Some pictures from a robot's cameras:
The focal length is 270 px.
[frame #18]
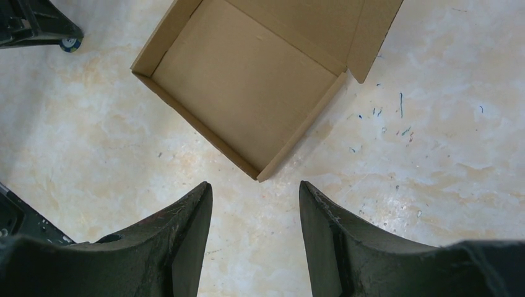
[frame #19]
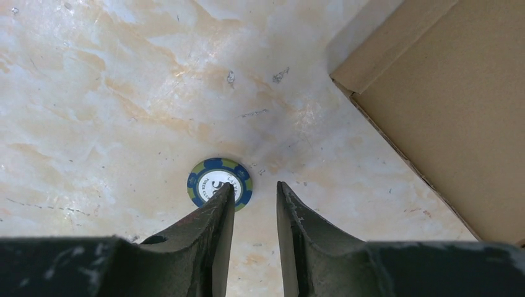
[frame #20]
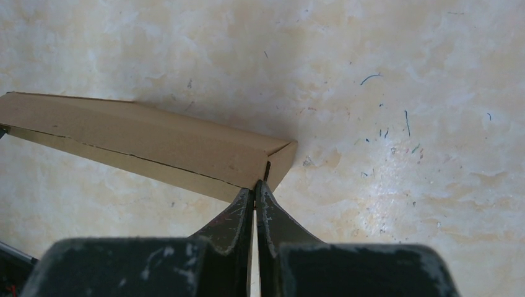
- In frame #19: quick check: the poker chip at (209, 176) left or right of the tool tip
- Left
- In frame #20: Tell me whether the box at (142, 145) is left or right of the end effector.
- Left
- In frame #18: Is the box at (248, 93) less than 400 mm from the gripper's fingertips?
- Yep
